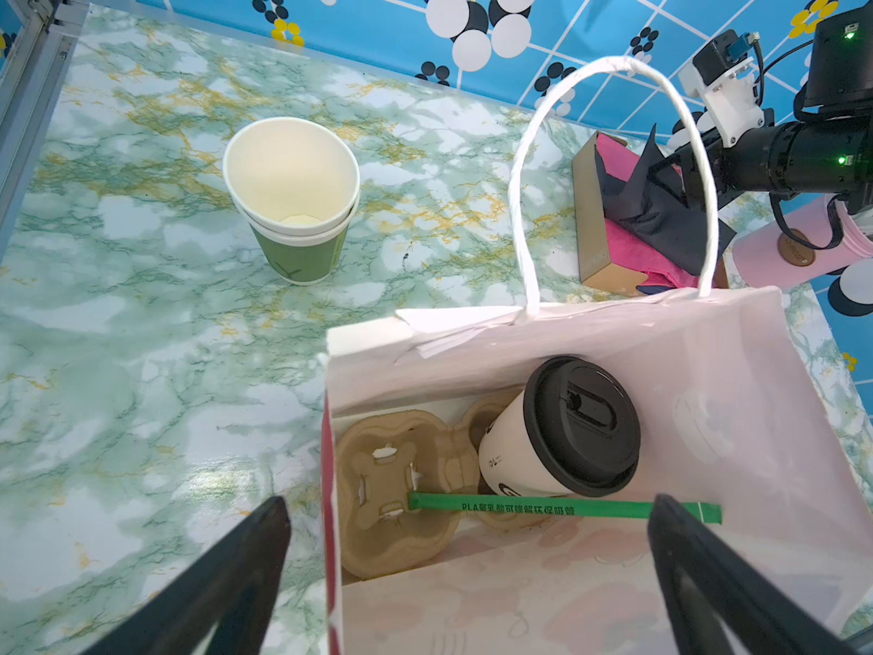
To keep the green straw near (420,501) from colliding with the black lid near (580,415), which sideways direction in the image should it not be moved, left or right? Right.
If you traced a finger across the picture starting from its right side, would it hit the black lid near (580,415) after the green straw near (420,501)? No.
